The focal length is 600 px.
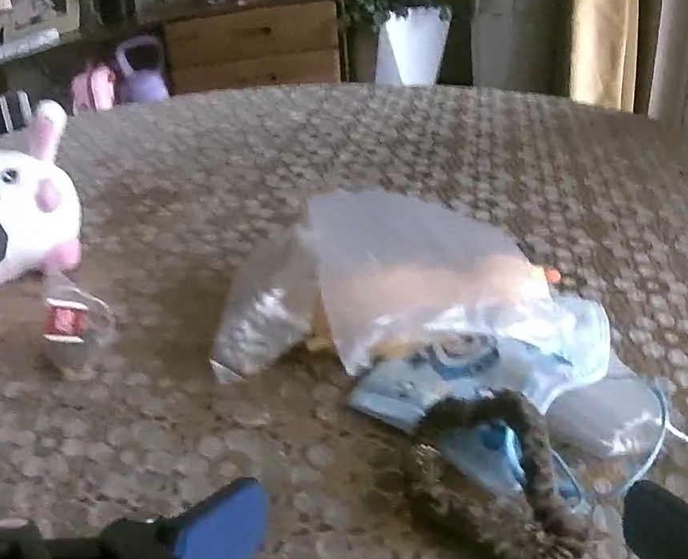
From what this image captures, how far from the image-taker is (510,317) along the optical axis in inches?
8.73

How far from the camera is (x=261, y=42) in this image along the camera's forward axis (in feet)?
5.278

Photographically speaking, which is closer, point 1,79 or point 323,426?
point 323,426

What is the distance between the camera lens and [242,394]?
0.859ft

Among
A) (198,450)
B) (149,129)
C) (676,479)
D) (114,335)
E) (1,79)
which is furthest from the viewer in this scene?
(1,79)

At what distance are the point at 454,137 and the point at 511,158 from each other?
64 mm

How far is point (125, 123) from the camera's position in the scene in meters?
0.654

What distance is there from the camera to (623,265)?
12.35 inches

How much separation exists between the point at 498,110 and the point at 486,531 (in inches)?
18.34

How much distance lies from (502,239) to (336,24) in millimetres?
1498

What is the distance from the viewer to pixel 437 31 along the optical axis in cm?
164.8

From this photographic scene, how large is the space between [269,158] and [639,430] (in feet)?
1.238

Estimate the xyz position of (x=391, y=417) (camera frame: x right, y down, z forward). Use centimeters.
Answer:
(1.8, 5.4, 23.0)

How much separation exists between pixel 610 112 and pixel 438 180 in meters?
0.247

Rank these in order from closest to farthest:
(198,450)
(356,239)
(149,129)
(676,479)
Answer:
1. (676,479)
2. (198,450)
3. (356,239)
4. (149,129)

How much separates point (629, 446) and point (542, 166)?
0.285 m

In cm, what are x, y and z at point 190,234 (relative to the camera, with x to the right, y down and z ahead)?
(-10.4, -3.2, 39.6)

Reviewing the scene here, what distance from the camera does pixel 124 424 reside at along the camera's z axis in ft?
0.831

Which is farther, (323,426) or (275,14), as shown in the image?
(275,14)

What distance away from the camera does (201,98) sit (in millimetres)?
689

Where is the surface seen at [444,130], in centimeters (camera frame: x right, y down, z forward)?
(8.5, -13.2, 51.2)

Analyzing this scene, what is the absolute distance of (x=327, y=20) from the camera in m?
1.582

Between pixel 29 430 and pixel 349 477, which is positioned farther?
pixel 29 430
